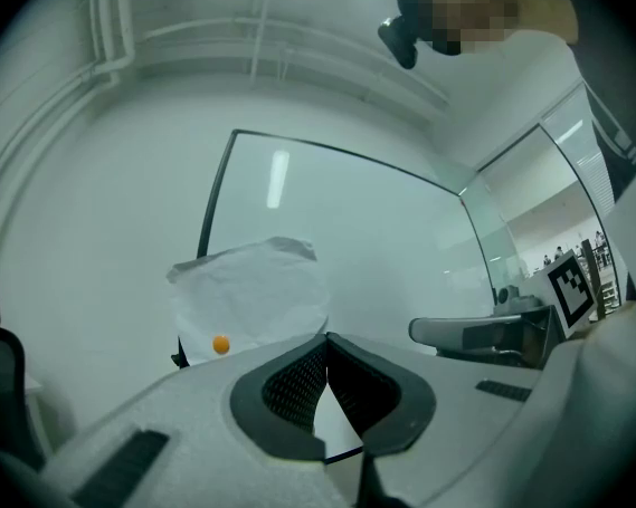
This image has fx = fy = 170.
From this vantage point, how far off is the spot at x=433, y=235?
57.0cm.

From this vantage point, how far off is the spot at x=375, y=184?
55.1cm.

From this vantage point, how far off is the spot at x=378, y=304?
39.2cm.

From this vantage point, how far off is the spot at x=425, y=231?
55.8cm.

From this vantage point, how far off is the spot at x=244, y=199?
37.4cm.

